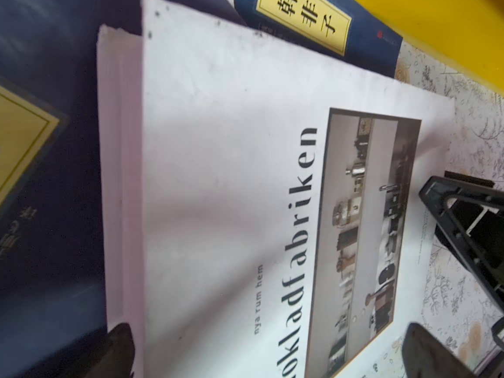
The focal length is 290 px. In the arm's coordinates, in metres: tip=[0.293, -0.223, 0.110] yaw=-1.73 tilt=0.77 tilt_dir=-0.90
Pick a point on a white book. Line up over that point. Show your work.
White book: pixel (226, 177)
Going straight down, the gripper lands at: (232, 315)
Offset right in the image ≈ -0.009 m
Offset up in the image ≈ 0.050 m
Image right, in the arm's axes = (cos(yaw), sin(yaw)) = (cos(-1.73), sin(-1.73)) = (-0.159, -0.987)
Image up, in the arm's axes = (-sin(yaw), cos(yaw)) = (0.987, -0.159)
Move = offset right · image right + offset up · image up = -0.009 · (-0.159, -0.987) + 0.050 · (0.987, -0.159) = (0.051, 0.001) m
Goal = tip + move = (0.293, -0.223) + (0.051, 0.001) = (0.344, -0.222) m
Length of the move = √(0.051² + 0.001²) = 0.051 m
Lined up already (within 0.02 m)? 0.051 ≥ 0.02, so no
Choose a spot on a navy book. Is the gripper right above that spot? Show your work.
Navy book: pixel (308, 15)
Going straight down, the gripper lands at: (232, 315)
Offset right in the image ≈ 0.084 m
Offset up in the image ≈ 0.166 m
Image right, in the arm's axes = (cos(yaw), sin(yaw)) = (cos(-1.73), sin(-1.73)) = (-0.159, -0.987)
Image up, in the arm's axes = (-sin(yaw), cos(yaw)) = (0.987, -0.159)
Move = offset right · image right + offset up · image up = 0.084 · (-0.159, -0.987) + 0.166 · (0.987, -0.159) = (0.150, -0.109) m
Goal = tip + move = (0.293, -0.223) + (0.150, -0.109) = (0.443, -0.332) m
Length of the move = √(0.150² + (-0.109)²) = 0.185 m
Lined up (within 0.02 m)? 0.185 ≥ 0.02, so no
